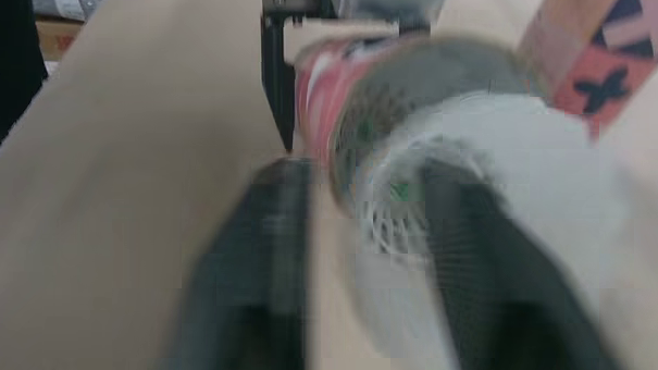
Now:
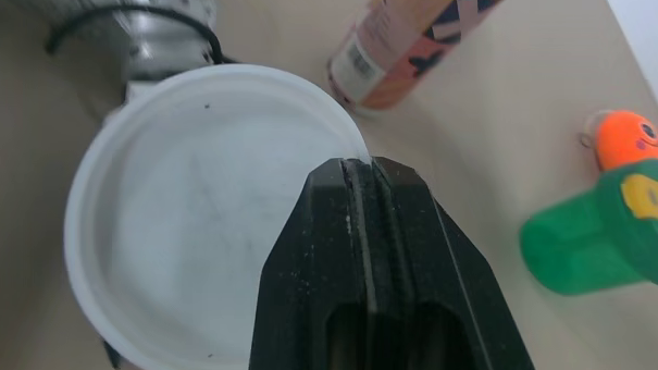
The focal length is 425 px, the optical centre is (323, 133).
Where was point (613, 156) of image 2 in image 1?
out of view
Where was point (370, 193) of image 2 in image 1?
on the gripper
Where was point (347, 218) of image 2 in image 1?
on the gripper
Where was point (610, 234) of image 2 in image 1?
out of view
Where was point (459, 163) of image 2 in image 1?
out of view
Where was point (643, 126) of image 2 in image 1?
out of view
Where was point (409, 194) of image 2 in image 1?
on the gripper
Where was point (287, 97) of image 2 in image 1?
moved
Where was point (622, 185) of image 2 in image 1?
out of view
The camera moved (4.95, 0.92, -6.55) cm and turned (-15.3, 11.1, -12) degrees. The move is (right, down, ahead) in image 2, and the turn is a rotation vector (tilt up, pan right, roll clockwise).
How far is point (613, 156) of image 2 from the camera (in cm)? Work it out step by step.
Same point in image 1: out of view, so can't triangulate
Estimated depth ≈ 40.3 cm
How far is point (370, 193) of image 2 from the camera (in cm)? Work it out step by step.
Same point in image 1: it moves with the camera, so can't triangulate
Estimated depth ≈ 7.3 cm
